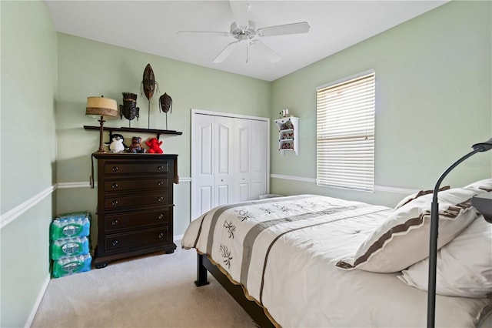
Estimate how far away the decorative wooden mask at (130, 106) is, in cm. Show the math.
Endpoints: (129, 92), (129, 121)
Physical size ≈ 36.7 cm
Size in the image = 121 - 92 = 29 px
Focal length ≈ 230 px
Depth = focal length · physical size / size in the image = 230 · 36.7 / 29 = 291.1 cm
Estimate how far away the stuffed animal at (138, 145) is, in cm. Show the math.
Endpoints: (136, 136), (136, 153)
Physical size ≈ 21.8 cm
Size in the image = 153 - 136 = 17 px
Depth = focal length · physical size / size in the image = 230 · 21.8 / 17 = 294.9 cm
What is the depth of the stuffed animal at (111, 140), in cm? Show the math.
Endpoints: (104, 142), (127, 149)
Physical size ≈ 29.9 cm
Size in the image = √((127 - 104)² + (149 - 142)²) = 24 px
Depth = focal length · physical size / size in the image = 230 · 29.9 / 24 = 286.5 cm
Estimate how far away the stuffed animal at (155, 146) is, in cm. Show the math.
Endpoints: (144, 142), (162, 142)
Physical size ≈ 24.4 cm
Size in the image = 162 - 144 = 18 px
Depth = focal length · physical size / size in the image = 230 · 24.4 / 18 = 311.8 cm
